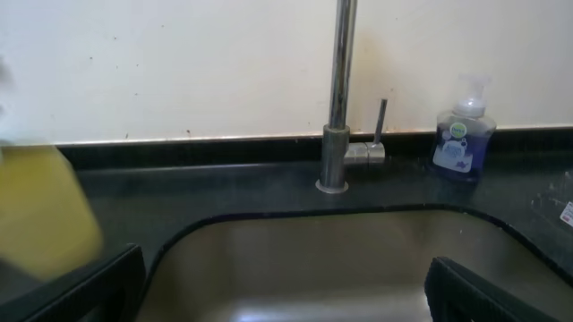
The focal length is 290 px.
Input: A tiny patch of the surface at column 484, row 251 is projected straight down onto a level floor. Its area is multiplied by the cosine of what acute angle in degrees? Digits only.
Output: 38
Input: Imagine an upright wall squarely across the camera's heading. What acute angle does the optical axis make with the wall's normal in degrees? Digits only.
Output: 28
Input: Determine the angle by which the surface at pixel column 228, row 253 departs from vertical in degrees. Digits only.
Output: 25
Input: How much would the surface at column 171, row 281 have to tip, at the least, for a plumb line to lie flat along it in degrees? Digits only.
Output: 13
